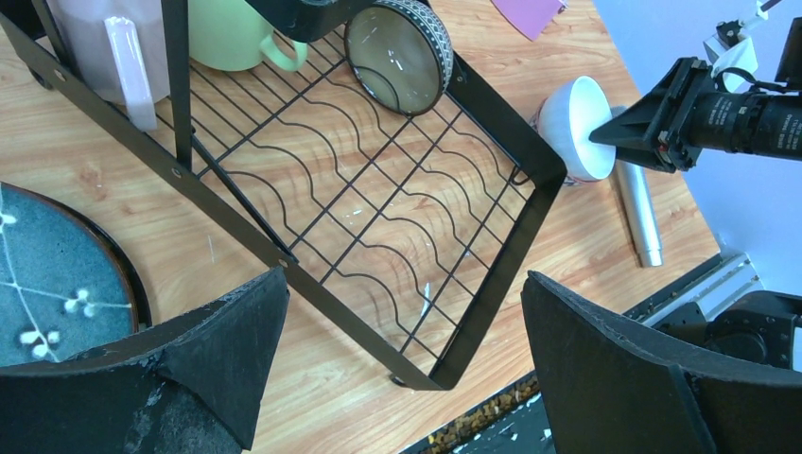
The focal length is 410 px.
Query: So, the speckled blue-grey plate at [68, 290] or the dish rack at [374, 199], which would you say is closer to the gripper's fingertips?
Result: The speckled blue-grey plate.
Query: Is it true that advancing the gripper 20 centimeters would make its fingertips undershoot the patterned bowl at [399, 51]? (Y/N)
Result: Y.
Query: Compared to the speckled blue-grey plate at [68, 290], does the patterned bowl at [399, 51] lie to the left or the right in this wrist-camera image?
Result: Right.
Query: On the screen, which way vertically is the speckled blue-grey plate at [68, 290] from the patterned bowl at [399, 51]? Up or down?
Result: Down.
